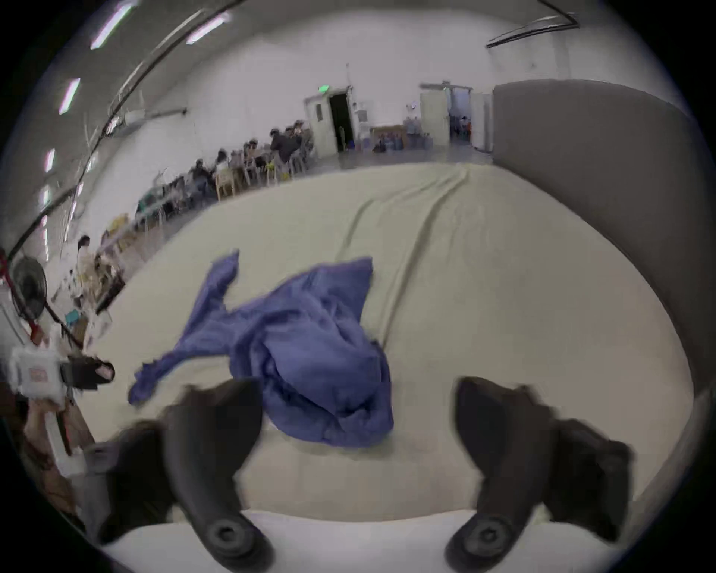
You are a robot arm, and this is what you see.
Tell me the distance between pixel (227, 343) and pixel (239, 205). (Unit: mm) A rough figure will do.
Around 1015 millimetres
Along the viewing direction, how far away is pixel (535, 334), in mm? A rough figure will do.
Around 222 millimetres
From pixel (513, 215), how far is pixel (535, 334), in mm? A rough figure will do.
Around 411 millimetres
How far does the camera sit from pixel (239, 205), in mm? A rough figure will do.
Around 1014 millimetres
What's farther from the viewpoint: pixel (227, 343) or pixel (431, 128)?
Pixel (431, 128)
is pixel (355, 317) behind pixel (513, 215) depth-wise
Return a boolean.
False
